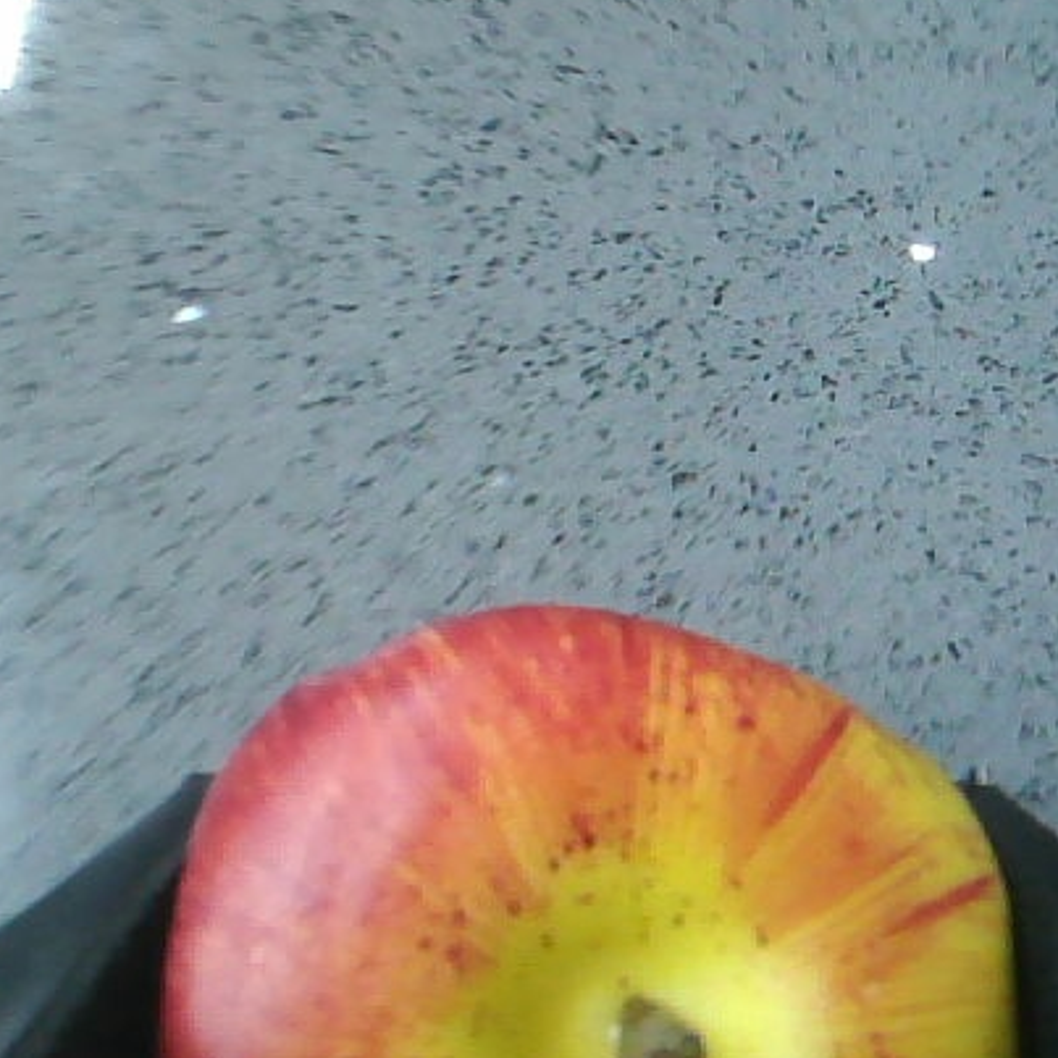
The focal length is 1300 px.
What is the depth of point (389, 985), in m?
0.089
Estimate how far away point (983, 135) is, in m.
0.263
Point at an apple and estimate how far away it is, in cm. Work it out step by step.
Pixel: (576, 920)
Opposite edges: (177, 913), (1006, 913)
Size in pixels = 1006 − 177 = 829 px
Real size ≈ 6.2 cm
Distance from the camera = focal length × real size ÷ size in pixels = 1300 × 6.2 ÷ 829 = 9.7 cm
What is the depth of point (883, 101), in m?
0.264
